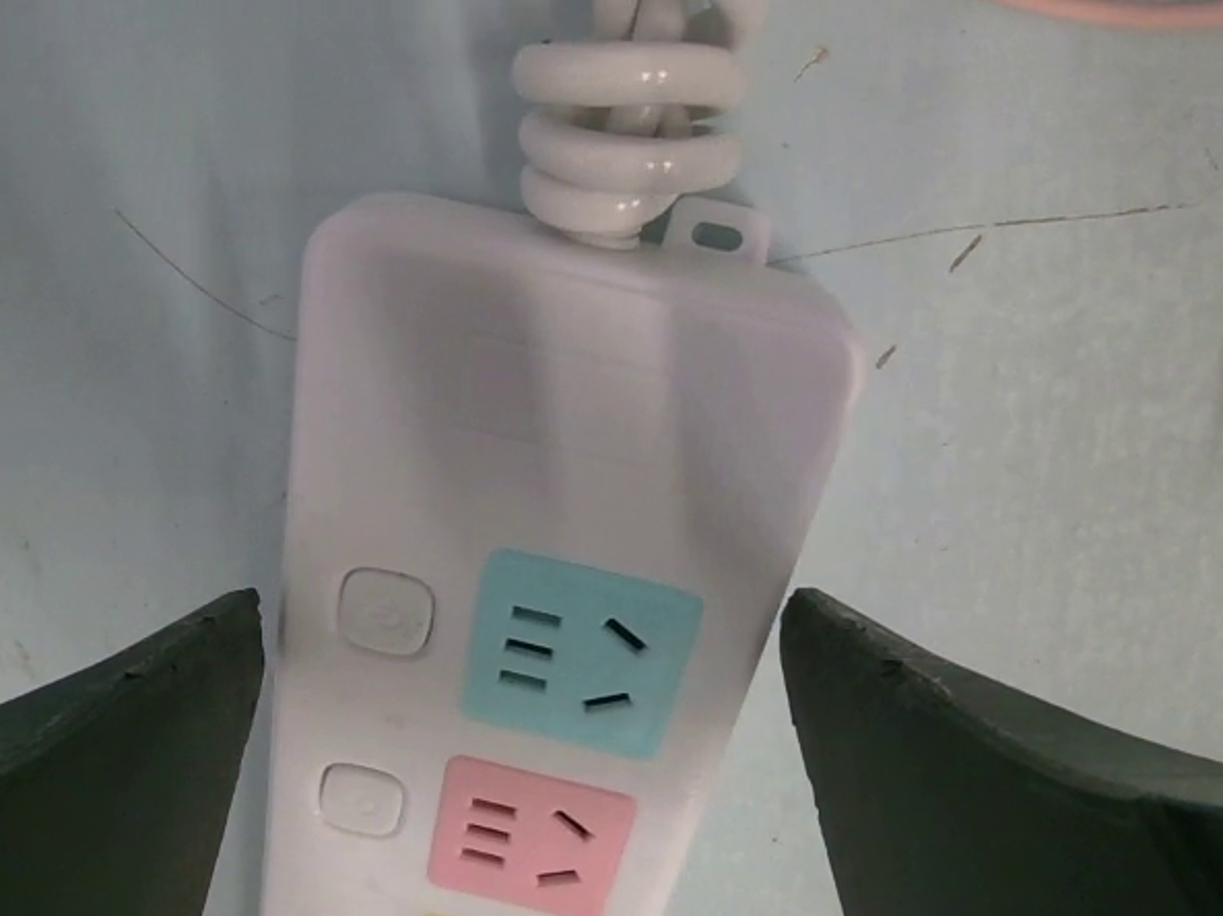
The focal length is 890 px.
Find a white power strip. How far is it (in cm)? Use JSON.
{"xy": [574, 403], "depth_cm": 12.3}
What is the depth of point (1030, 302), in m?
0.139
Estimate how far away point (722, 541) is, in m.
0.130
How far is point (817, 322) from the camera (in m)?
0.116
